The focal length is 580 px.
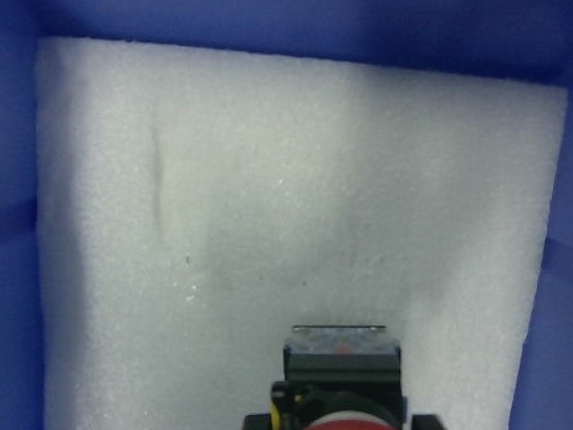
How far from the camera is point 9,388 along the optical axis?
17.6cm

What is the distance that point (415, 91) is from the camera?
0.617 feet

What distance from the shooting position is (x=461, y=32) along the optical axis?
17.1 cm

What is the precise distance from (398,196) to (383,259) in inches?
0.85

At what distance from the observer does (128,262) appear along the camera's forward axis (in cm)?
19.2

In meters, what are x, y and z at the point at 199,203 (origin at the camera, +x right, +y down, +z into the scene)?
(-0.029, -0.004, 0.190)

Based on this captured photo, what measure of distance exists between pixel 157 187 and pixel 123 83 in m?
0.034

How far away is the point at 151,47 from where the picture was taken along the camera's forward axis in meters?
0.183

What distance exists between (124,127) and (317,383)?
100mm

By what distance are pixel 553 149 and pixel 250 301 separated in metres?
0.113

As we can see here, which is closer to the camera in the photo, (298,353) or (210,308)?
(298,353)

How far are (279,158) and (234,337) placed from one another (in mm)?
63

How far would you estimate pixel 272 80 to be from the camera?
7.32 inches

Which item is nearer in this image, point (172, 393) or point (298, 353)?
point (298, 353)

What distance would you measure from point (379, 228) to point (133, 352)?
3.69 inches

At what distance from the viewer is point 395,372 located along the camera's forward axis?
16.0cm

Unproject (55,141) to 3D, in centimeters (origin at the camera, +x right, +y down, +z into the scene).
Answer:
(-7.3, -2.3, 18.6)

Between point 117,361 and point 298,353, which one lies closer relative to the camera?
point 298,353

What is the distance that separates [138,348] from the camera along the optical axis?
0.196 m

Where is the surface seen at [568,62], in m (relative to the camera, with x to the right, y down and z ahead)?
(0.088, -0.048, 0.181)

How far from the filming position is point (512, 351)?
201 mm
